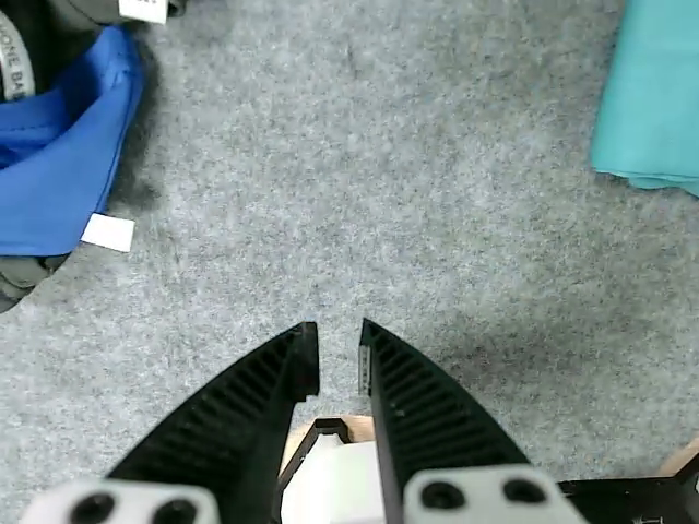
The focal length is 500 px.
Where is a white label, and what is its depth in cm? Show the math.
Position in the image: (108, 234)
Edge pixels: (86, 228), (132, 237)
Apparent size = sqrt((132 - 86)**2 + (237 - 228)**2) = 47 px
Physical size ~ 1.8 cm
Distance from the camera = focal length * physical size / apparent size = 500 * 1.8 / 47 = 19.1 cm
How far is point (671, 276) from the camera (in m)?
0.22
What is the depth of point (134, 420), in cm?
26.5
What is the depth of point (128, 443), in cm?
27.3
